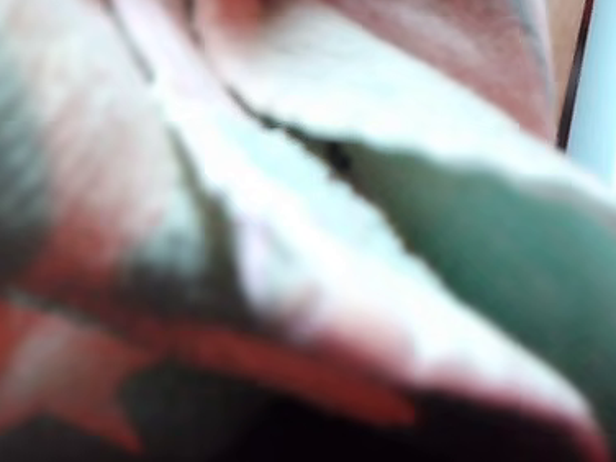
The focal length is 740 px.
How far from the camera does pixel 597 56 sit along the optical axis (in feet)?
0.760

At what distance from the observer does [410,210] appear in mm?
113

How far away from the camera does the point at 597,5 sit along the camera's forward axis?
242mm

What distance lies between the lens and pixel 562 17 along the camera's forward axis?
0.708 ft

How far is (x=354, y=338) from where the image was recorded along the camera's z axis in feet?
0.319

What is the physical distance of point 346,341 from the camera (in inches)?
3.83

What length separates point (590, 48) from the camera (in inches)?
9.19
